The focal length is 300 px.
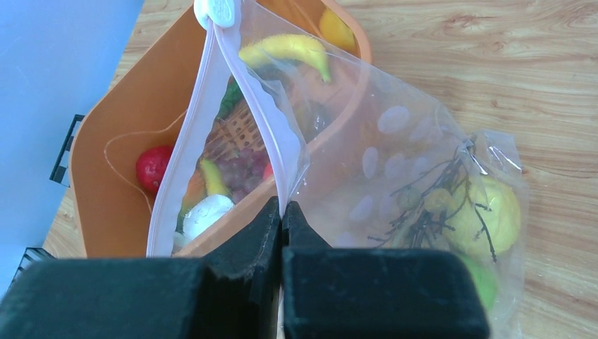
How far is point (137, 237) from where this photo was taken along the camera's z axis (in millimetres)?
407

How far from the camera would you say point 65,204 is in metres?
0.700

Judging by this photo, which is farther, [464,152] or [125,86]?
[125,86]

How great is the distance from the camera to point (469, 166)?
1.131 ft

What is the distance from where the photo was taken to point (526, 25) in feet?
1.173

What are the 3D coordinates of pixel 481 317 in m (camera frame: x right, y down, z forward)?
(0.019, 0.015, 0.030)

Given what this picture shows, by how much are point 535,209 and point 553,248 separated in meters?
0.039

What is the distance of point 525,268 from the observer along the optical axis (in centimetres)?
29.9

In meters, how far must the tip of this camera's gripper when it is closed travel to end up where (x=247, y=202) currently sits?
0.122

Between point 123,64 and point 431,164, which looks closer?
point 431,164

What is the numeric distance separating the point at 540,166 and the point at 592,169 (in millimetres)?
40

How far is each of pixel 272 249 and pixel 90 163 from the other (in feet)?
1.425

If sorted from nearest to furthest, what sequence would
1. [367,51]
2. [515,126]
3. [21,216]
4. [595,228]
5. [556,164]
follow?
[367,51] → [595,228] → [556,164] → [515,126] → [21,216]

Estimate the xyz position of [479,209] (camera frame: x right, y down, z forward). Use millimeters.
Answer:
(200, 45, 326)

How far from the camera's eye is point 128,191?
0.450 meters

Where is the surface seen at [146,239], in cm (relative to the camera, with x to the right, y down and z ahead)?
(-20.7, 9.9, 41.7)

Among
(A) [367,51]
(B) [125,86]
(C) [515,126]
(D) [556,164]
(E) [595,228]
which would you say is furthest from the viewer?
(B) [125,86]

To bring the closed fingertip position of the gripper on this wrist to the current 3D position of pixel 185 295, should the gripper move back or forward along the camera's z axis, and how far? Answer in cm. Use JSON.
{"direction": "back", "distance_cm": 11.6}

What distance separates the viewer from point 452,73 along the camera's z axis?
38.1 centimetres

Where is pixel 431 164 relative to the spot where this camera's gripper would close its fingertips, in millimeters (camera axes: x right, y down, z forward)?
(165, -22, 202)

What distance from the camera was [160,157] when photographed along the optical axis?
455mm

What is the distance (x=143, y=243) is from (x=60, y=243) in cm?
39.6

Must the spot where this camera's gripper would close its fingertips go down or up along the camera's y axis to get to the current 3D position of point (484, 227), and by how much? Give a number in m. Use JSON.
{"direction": "down", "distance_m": 0.045}

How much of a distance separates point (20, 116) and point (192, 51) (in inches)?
19.37

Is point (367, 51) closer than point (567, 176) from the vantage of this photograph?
Yes

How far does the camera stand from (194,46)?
16.56 inches

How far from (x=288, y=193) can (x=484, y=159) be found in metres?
0.303
